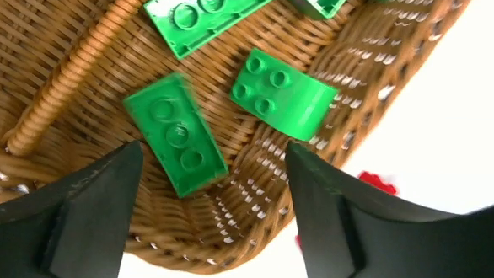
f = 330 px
Does forward motion of 20 mm put the gripper's fingertips on the far side of the point level with the wicker tray at (54, 44)? Write 1 for yes and 0 for no. 0
From the camera's view, does the gripper sit left or right of the wicker tray at (54, 44)? right
